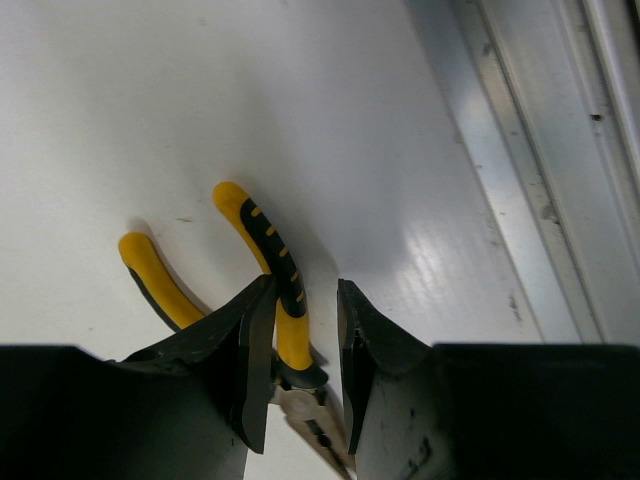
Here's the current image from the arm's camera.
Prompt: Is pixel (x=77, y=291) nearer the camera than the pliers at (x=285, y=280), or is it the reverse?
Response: The pliers at (x=285, y=280)

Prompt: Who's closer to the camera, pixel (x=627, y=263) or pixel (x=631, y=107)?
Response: Pixel (x=631, y=107)

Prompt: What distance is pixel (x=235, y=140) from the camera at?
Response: 14.5 cm

